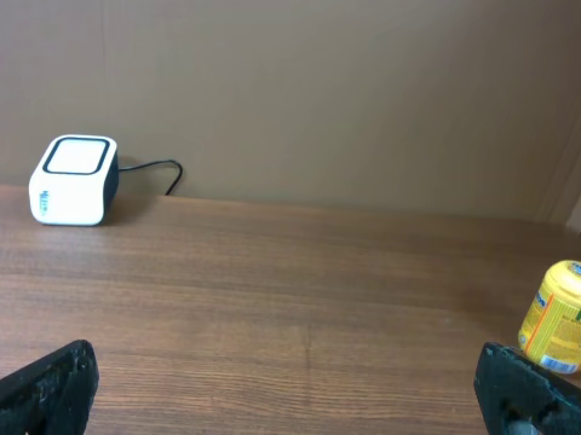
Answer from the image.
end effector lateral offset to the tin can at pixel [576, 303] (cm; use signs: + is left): -23.6
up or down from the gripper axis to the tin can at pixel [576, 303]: down
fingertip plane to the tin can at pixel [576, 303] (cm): 19.0
